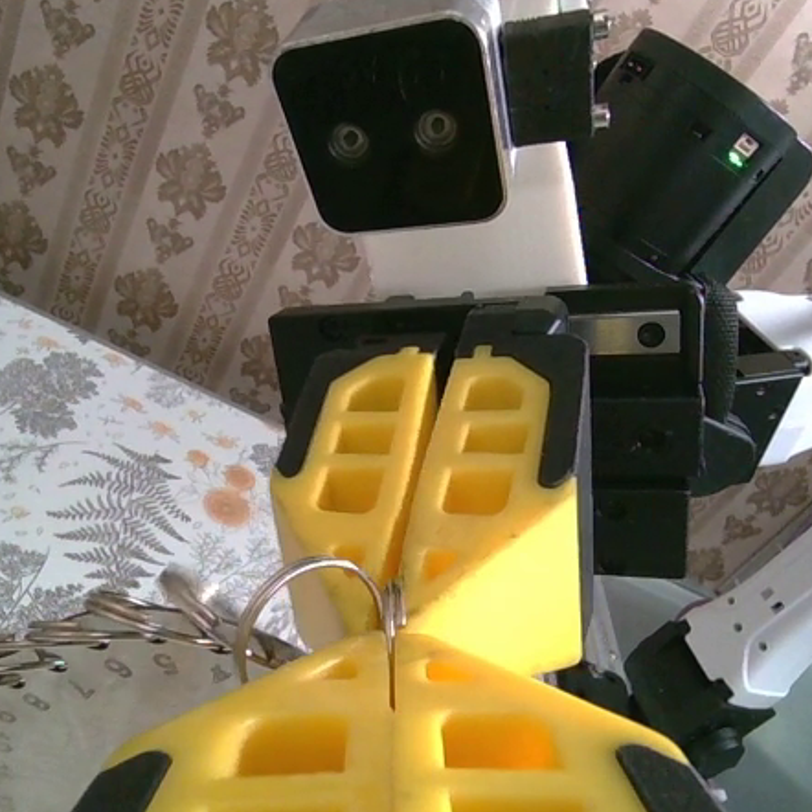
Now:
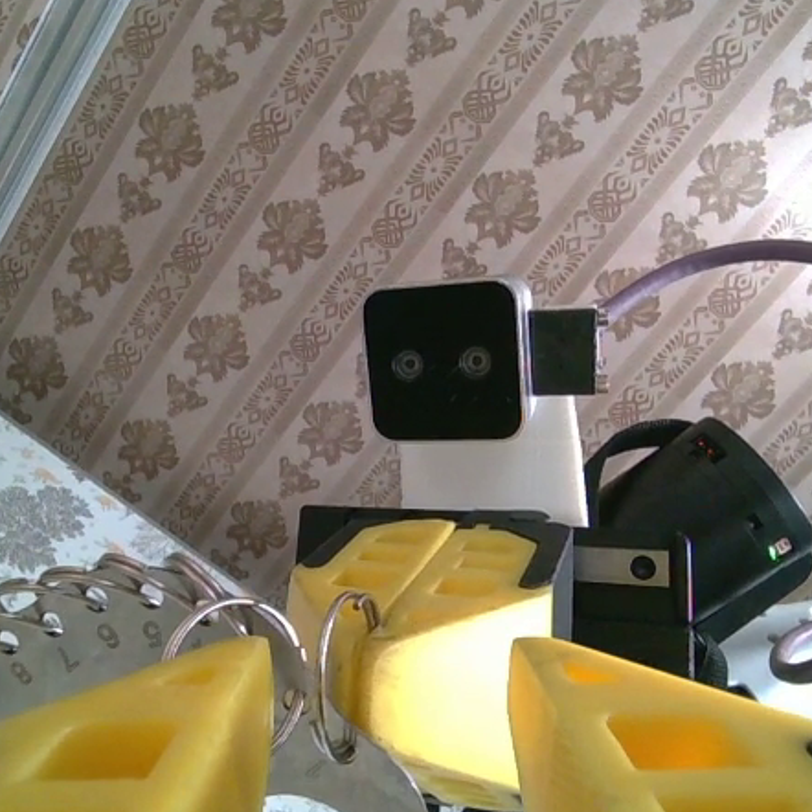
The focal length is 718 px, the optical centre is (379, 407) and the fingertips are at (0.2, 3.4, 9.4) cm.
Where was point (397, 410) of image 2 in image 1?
[347, 199]
